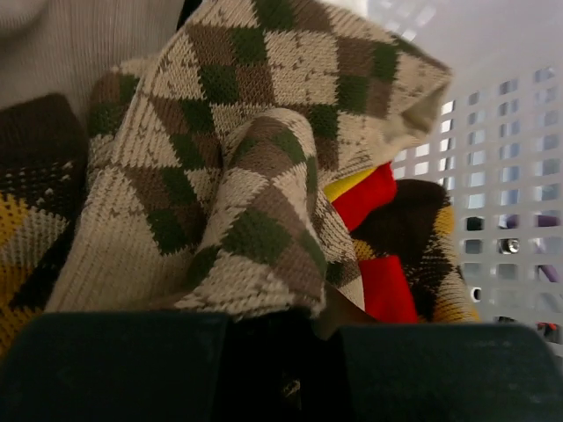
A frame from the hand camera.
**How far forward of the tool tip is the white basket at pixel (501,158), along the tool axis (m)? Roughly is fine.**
about 0.03 m

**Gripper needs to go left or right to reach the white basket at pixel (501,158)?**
right

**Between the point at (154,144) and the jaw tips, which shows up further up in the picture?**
the point at (154,144)

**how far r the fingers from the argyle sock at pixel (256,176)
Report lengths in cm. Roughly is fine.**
about 7 cm

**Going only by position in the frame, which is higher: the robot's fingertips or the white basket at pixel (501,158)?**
the white basket at pixel (501,158)

